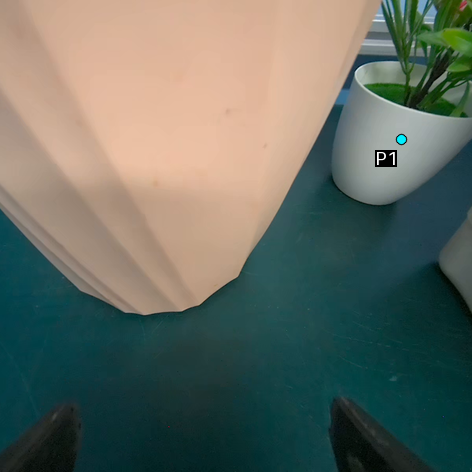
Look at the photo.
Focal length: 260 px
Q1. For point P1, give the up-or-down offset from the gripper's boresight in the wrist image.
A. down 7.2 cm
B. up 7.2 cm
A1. B.

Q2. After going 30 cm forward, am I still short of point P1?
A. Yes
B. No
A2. B.

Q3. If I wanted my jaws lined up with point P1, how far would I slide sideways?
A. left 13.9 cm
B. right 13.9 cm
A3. B.

